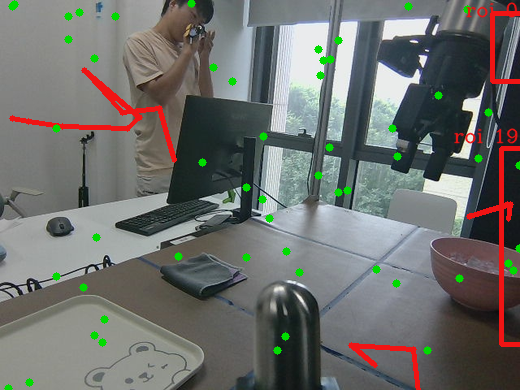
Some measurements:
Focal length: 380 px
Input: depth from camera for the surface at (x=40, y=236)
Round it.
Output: 114 centimeters
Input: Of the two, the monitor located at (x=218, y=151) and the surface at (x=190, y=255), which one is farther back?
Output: the monitor located at (x=218, y=151)
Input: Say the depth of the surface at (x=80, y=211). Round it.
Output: 141 centimeters
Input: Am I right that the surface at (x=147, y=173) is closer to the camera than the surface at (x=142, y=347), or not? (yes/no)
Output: no
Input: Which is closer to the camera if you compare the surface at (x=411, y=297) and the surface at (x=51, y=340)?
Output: the surface at (x=51, y=340)
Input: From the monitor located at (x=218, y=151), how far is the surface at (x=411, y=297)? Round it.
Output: 73 centimeters
